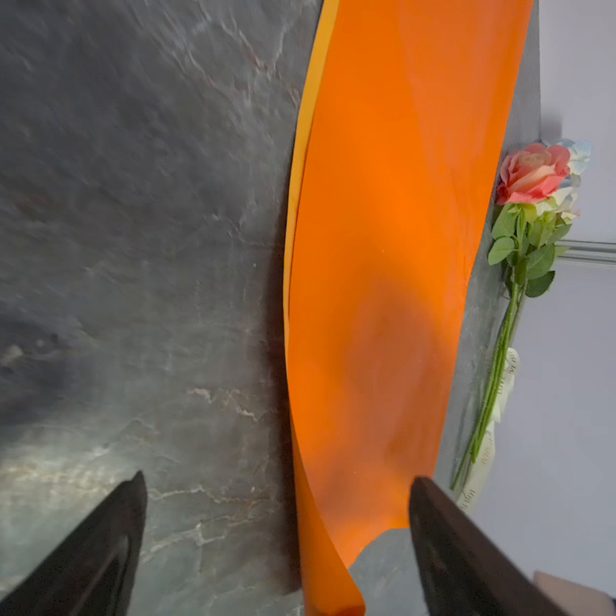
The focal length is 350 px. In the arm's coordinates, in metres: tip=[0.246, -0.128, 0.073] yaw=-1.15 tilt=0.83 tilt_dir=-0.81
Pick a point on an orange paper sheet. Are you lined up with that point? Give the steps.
Orange paper sheet: pixel (414, 67)
Where the gripper would land if it went straight down: (155, 420)
Offset right in the image ~ 0.182 m
Offset up in the image ~ 0.159 m
Image right, in the arm's axes = (cos(yaw), sin(yaw)) = (cos(-1.15), sin(-1.15)) = (0.408, -0.913)
Image up, in the arm's axes = (-sin(yaw), cos(yaw)) = (0.913, 0.408)
Move = offset right * image right + offset up * image up = 0.182 * (0.408, -0.913) + 0.159 * (0.913, 0.408) = (0.219, -0.101) m
New position = tip + move = (0.246, -0.128) + (0.219, -0.101) = (0.465, -0.229) m
Distance to move = sqrt(0.219**2 + (-0.101)**2) = 0.241 m
Lined up (within 0.02 m)? 0.241 >= 0.02, so no
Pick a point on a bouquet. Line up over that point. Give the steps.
Bouquet: pixel (541, 172)
Where the gripper would land if it went straight down: (155, 420)
Offset right in the image ~ 0.429 m
Offset up in the image ~ 0.119 m
Image right, in the arm's axes = (cos(yaw), sin(yaw)) = (cos(-1.15), sin(-1.15)) = (0.408, -0.913)
Image up, in the arm's axes = (-sin(yaw), cos(yaw)) = (0.913, 0.408)
Move = offset right * image right + offset up * image up = 0.429 * (0.408, -0.913) + 0.119 * (0.913, 0.408) = (0.284, -0.343) m
New position = tip + move = (0.246, -0.128) + (0.284, -0.343) = (0.530, -0.471) m
Distance to move = sqrt(0.284**2 + (-0.343)**2) = 0.445 m
Lined up to begin with (within 0.02 m)? 0.445 >= 0.02, so no
